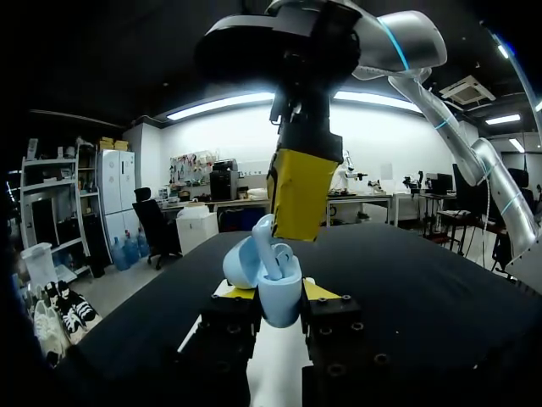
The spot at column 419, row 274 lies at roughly 9.8 inches from the camera.
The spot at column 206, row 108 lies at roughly 100.8 inches from the camera.
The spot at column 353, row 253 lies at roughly 15.7 inches from the camera.
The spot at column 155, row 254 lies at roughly 87.7 inches from the camera.
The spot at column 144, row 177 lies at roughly 103.4 inches from the camera.
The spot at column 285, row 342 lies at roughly 5.9 inches from the camera.
